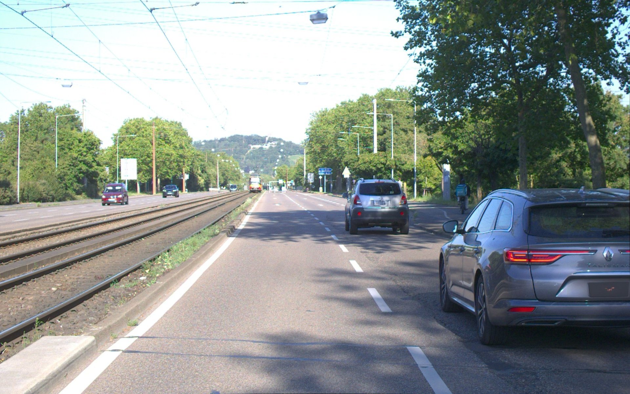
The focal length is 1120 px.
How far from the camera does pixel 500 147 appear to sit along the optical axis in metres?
53.0

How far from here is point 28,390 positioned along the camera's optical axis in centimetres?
758

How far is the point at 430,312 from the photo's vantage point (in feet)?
45.5

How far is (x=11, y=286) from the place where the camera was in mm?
18423

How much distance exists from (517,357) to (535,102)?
3655 cm

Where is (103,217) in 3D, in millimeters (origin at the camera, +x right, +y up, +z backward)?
(-9095, -1066, -48930)

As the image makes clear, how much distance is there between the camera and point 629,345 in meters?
8.79

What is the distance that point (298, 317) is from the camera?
13210 mm

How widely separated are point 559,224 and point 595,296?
27.4 inches

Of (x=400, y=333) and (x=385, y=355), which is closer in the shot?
(x=385, y=355)

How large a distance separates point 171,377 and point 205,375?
0.91 feet

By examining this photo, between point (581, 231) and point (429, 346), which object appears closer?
point (581, 231)

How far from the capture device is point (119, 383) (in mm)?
8513

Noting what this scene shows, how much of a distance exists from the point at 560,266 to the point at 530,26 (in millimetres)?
25414

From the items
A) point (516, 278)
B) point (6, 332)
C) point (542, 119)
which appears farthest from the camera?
point (542, 119)

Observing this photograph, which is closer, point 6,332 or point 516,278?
point 516,278

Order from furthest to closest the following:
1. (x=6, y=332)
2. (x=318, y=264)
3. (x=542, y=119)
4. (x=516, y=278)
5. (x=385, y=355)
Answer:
(x=542, y=119) → (x=318, y=264) → (x=6, y=332) → (x=385, y=355) → (x=516, y=278)

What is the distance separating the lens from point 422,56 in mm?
43426

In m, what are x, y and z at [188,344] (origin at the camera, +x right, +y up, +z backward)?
(-1.20, -1.44, -10.77)

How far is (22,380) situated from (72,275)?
12686 mm

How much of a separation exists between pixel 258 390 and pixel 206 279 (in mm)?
10100

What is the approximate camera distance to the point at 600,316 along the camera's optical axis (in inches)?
345

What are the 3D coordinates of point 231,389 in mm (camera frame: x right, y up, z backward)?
(-606, -1452, -8368)
